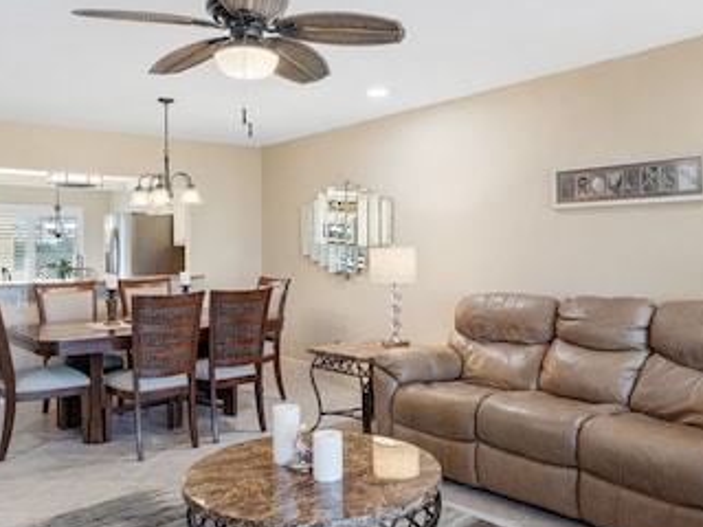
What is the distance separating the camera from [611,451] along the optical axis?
2.70 m

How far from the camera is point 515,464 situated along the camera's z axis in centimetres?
312

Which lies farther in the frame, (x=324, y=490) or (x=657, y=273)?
(x=657, y=273)

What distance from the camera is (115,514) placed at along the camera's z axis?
3.16 m

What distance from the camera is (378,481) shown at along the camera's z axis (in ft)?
7.26

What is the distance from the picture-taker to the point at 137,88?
175 inches

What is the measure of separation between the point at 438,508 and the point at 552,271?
230 centimetres

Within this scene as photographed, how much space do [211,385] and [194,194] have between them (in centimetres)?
165

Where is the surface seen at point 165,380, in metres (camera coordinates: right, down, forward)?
(-1.19, 0.75, 4.16)

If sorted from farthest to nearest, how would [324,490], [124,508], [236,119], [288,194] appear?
1. [288,194]
2. [236,119]
3. [124,508]
4. [324,490]

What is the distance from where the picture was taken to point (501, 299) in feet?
13.2

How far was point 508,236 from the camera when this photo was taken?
4.43m

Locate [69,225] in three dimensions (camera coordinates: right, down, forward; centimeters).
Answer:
(-315, -44, 723)

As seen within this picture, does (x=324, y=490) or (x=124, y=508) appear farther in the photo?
(x=124, y=508)

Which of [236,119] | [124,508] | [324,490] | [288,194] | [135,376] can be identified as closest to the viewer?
[324,490]

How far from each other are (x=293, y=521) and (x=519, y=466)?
1.57 metres

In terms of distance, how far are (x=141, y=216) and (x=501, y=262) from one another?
413 centimetres

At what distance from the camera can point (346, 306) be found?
232 inches

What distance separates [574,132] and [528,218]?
2.09ft

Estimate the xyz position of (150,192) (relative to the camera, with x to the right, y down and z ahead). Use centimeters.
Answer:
(-159, -57, 512)

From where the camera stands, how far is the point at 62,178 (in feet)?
20.1

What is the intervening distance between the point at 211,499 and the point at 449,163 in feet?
11.2

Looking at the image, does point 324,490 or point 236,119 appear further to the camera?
point 236,119
